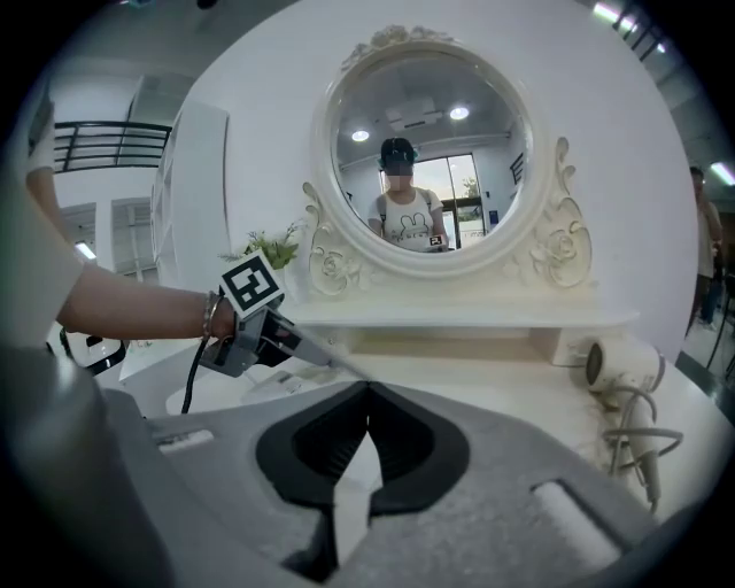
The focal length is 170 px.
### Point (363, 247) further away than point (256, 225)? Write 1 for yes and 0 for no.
0

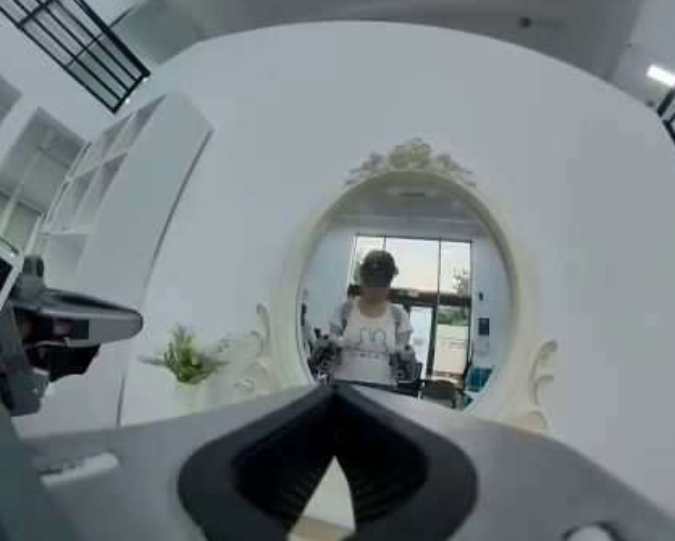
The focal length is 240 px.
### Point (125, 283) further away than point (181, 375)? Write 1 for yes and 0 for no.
1

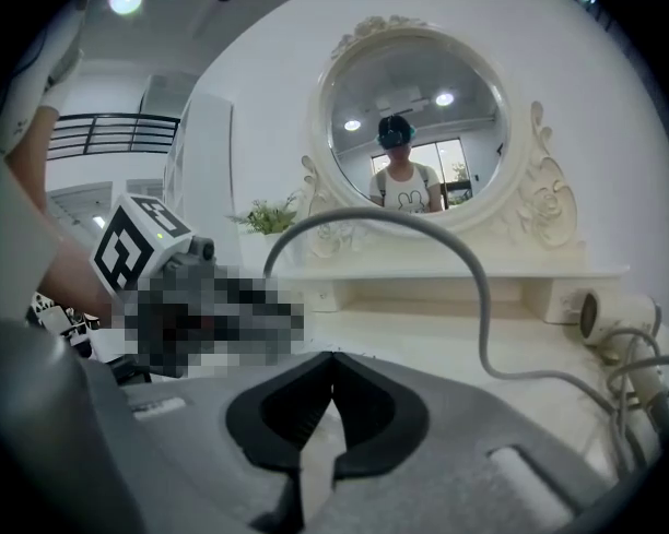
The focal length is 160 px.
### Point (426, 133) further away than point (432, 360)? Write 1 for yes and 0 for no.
1

